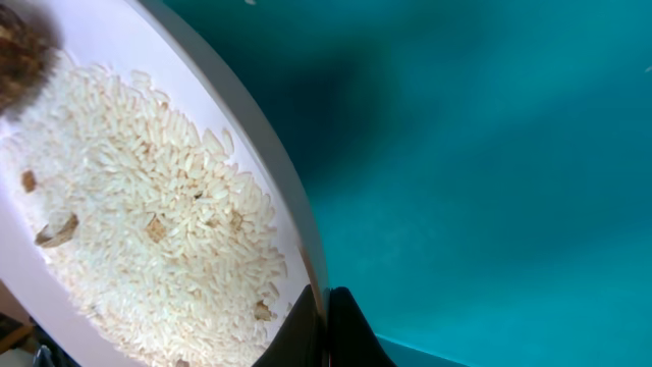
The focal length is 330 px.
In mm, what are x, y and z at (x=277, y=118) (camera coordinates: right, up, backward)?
(-29, 37, -187)

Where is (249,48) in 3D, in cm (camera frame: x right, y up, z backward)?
(-4.3, 7.4, -17.8)

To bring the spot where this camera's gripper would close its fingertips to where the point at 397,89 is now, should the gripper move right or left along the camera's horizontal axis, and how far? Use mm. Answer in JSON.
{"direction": "right", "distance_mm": 35}

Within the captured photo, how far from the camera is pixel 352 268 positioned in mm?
211

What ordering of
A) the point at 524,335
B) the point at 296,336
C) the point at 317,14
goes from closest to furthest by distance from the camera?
1. the point at 296,336
2. the point at 317,14
3. the point at 524,335

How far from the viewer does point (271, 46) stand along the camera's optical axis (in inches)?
6.85

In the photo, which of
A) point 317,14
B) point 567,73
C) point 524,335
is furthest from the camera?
point 524,335

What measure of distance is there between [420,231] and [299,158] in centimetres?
8.1

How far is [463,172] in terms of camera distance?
16.7 centimetres

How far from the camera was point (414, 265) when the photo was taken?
0.645 feet

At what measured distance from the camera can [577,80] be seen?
0.452 feet

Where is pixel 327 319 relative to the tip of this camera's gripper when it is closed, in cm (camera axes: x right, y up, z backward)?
(0.1, 0.2, 1.8)

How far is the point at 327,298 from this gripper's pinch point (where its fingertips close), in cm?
1.3

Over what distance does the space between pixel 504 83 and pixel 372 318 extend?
0.535ft

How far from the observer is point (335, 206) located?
7.74 inches

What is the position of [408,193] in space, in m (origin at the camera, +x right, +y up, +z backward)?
(0.043, -0.004, -0.180)

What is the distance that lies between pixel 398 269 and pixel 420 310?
3.2cm

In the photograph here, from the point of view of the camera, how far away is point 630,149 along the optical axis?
14.1 centimetres

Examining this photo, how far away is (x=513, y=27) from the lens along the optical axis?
0.138m

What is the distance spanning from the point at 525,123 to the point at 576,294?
0.318ft

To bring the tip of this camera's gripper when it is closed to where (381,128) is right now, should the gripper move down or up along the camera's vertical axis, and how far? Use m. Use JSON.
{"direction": "up", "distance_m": 0.063}

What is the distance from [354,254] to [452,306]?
0.067 metres

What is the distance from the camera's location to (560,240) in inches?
6.47

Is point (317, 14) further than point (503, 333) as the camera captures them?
No

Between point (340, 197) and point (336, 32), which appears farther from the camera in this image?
point (340, 197)

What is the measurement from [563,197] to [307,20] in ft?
0.495

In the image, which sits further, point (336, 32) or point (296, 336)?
point (336, 32)
